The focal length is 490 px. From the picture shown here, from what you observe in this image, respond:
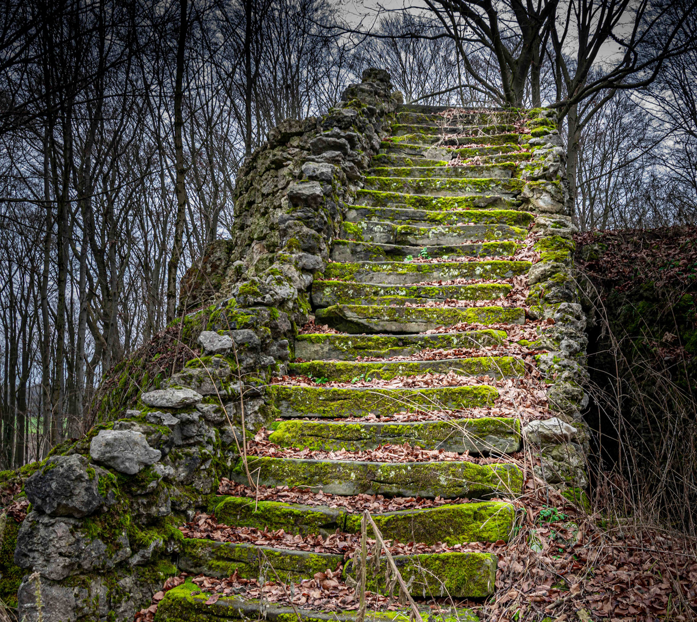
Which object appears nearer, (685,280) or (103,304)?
(685,280)

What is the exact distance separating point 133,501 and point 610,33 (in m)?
13.0

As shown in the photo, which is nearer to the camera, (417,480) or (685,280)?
(417,480)

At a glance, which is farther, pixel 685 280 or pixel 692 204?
pixel 692 204

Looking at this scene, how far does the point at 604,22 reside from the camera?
11125 millimetres

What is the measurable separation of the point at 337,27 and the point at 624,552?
11.8 m

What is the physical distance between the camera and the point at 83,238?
34.5 ft

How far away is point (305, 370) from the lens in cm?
477

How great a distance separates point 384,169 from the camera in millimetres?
8219

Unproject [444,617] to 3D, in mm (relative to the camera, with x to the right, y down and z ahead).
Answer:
(483, 1537, 2445)

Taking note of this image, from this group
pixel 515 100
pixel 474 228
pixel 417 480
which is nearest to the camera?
pixel 417 480

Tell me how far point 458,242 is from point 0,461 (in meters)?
11.1

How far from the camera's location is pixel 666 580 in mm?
2574

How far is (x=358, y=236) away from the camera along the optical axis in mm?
6641

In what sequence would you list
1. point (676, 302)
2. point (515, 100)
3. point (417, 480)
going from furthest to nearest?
1. point (515, 100)
2. point (676, 302)
3. point (417, 480)

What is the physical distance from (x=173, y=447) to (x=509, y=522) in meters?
2.27

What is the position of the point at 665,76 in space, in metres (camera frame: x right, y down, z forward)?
(6.71, -4.95, 10.33)

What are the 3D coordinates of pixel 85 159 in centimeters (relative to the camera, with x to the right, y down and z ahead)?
(-530, -305, 984)

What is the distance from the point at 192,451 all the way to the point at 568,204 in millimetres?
6703

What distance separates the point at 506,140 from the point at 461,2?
586 cm

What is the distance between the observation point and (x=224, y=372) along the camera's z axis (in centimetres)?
401

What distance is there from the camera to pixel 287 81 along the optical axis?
494 inches

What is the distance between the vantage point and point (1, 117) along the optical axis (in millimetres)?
4570
